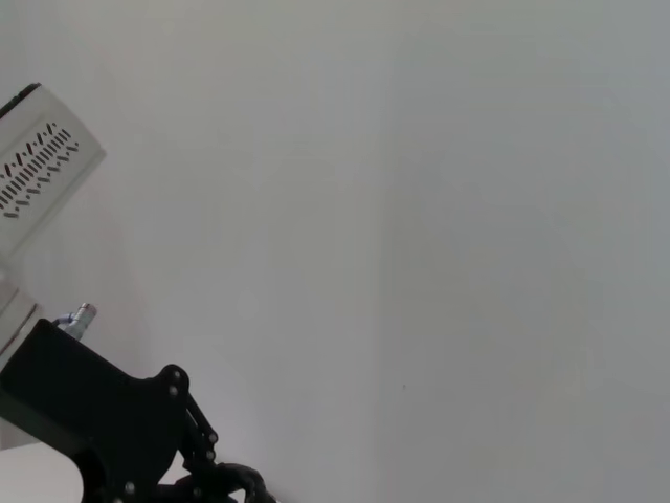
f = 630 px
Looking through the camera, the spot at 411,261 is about forty-seven centimetres away.
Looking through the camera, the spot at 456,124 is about forty-three centimetres away.
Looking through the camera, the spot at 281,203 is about fifty-seven centimetres away.
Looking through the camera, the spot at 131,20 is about seventy-one centimetres away.
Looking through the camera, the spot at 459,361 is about forty-five centimetres away.
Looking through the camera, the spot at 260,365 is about sixty-three centimetres away.
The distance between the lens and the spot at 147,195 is seventy-five centimetres.
